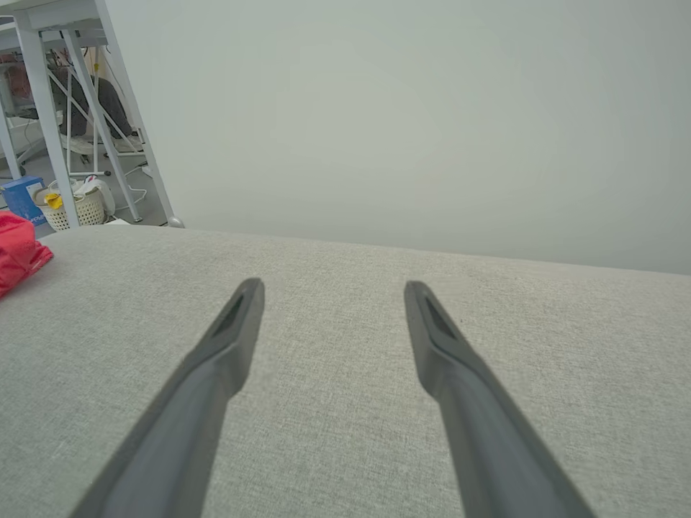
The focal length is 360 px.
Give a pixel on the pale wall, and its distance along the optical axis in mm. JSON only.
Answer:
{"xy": [437, 107], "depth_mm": 497}

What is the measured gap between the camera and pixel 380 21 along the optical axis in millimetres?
465

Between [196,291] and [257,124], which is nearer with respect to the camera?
[196,291]

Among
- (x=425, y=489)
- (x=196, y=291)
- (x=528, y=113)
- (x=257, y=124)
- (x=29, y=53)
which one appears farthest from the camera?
(x=29, y=53)

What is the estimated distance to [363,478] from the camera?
19.2 cm

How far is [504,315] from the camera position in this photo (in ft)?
0.984

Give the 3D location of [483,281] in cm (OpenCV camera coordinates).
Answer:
(12.9, 2.1, 34.4)

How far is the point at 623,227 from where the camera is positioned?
49.9 cm

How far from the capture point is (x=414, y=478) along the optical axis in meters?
0.192

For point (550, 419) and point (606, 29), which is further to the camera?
point (606, 29)

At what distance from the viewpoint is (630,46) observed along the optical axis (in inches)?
15.71

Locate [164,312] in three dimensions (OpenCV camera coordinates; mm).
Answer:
(-168, 50, 316)

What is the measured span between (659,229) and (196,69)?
0.741 metres

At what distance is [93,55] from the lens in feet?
6.101

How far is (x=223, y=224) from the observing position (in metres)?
0.756

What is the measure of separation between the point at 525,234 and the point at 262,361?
1.487ft

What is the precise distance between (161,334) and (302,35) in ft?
1.494

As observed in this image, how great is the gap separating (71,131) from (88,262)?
2.154m
